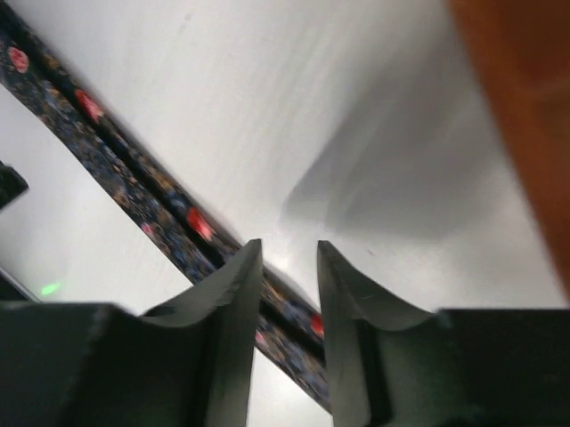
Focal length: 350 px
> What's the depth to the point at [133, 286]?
25.6 cm
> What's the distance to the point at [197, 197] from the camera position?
20.1 cm
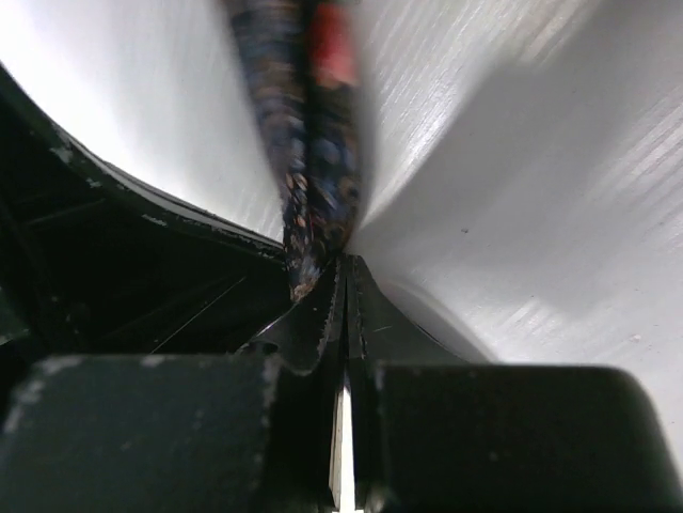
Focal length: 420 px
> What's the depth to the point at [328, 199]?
15.9 cm
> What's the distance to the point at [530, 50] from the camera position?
11.1 cm
